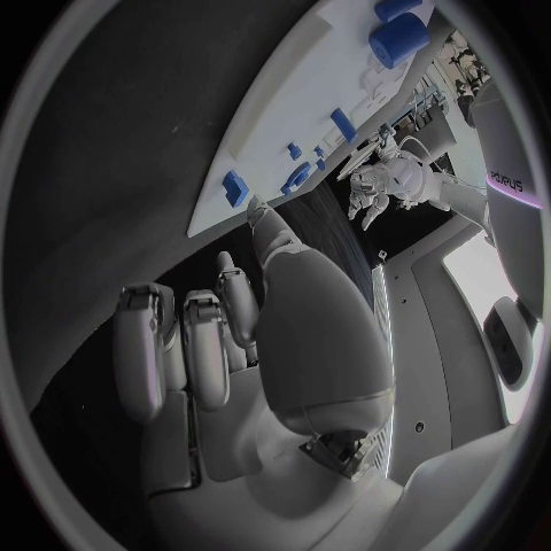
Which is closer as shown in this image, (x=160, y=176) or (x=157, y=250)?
(x=160, y=176)

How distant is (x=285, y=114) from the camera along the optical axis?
0.098m

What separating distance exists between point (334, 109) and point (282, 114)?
9.2cm

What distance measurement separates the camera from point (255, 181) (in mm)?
204

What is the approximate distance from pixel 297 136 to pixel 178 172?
128 millimetres

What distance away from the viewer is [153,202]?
101 millimetres

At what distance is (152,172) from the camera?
80 mm

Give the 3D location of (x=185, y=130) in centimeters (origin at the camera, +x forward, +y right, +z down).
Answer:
(7.6, -5.7, -7.7)

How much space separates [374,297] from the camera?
2.239 meters

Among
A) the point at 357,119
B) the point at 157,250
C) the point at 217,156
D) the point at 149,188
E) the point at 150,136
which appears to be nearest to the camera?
the point at 150,136

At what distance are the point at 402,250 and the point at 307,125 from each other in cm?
337.5

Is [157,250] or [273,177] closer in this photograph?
[157,250]

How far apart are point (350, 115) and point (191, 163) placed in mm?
273

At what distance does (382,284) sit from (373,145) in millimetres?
1833

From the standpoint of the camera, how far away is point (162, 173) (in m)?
0.088

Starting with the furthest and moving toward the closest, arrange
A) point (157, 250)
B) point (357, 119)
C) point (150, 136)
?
point (357, 119) → point (157, 250) → point (150, 136)

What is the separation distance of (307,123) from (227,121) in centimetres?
8.6

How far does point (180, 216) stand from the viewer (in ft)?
0.488

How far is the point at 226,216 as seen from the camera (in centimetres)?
23.0

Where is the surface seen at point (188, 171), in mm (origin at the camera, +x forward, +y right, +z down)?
(109, -70, -71)

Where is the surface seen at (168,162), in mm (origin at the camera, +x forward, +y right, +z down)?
(85, -74, -65)

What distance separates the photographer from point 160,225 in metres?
0.130

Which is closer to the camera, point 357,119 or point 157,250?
point 157,250
